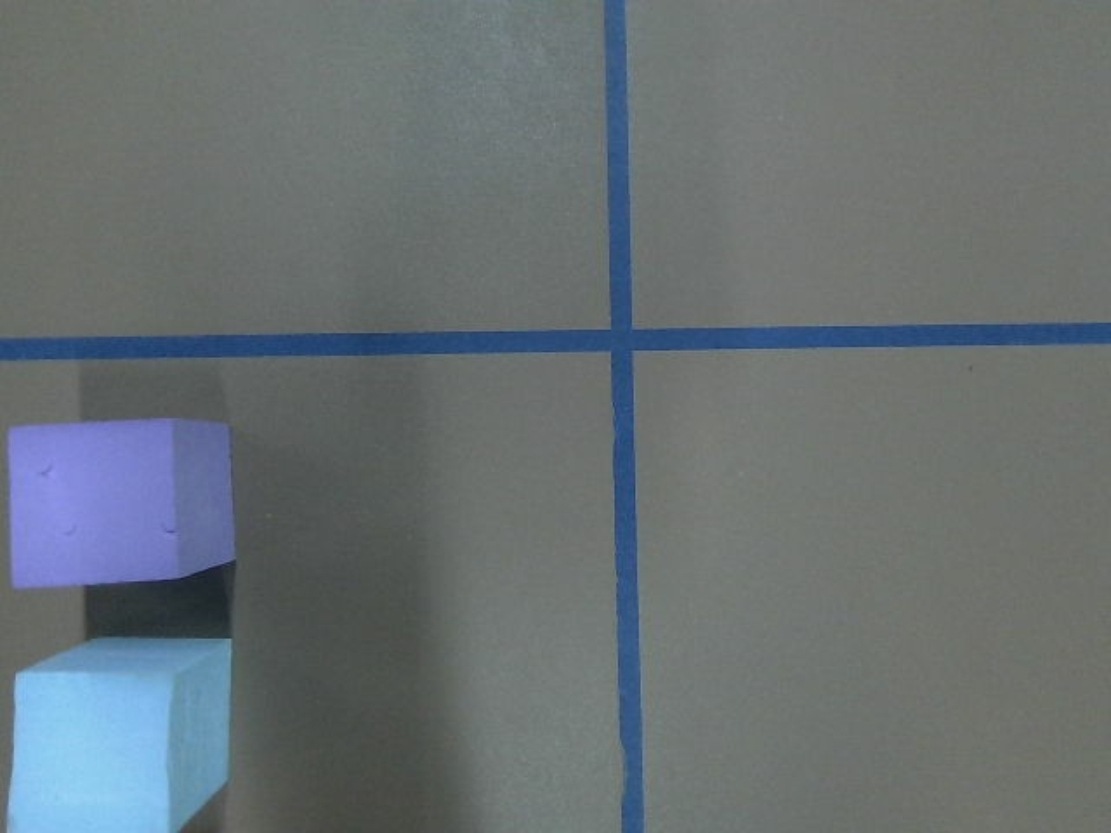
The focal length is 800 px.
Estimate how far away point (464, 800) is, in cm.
35.8
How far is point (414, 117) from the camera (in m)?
0.37
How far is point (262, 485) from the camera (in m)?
0.36
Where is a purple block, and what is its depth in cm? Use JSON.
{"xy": [117, 502], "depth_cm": 29.9}
